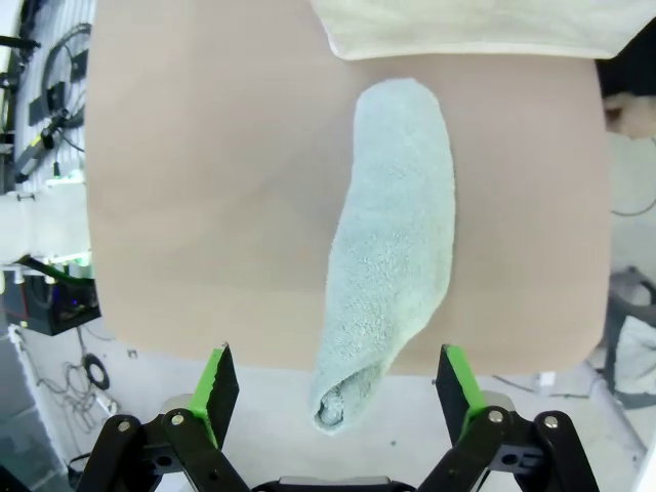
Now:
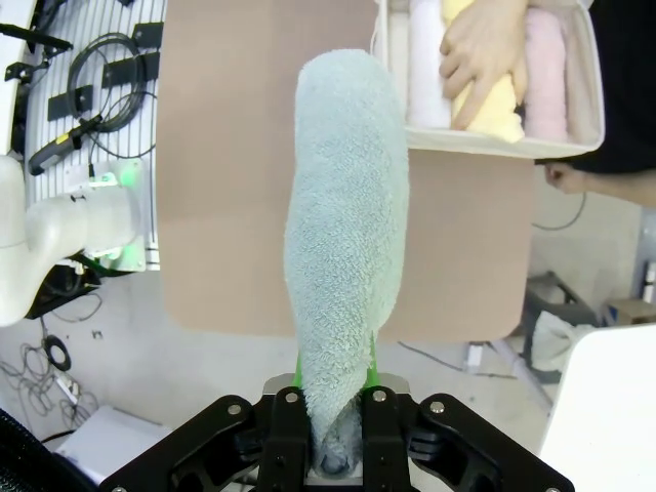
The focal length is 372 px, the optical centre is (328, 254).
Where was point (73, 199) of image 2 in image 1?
[19, 198]
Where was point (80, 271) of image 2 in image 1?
[50, 279]
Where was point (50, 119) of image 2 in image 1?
[32, 124]
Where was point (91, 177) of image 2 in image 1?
[56, 176]
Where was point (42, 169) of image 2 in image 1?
[25, 176]
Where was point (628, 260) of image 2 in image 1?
out of view
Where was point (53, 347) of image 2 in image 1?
[92, 366]
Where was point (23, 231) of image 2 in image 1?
out of view
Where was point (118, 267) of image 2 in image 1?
[90, 275]
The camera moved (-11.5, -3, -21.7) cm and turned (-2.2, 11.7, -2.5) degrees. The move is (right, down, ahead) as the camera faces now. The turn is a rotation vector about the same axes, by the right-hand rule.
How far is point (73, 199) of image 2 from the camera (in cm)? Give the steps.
Match in image 1: (19, 198)
Lens distortion: too large to triangulate
Depth: about 53.1 cm
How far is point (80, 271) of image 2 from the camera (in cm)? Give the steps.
Match in image 1: (50, 279)
Lens distortion: too large to triangulate
Depth: about 67.3 cm
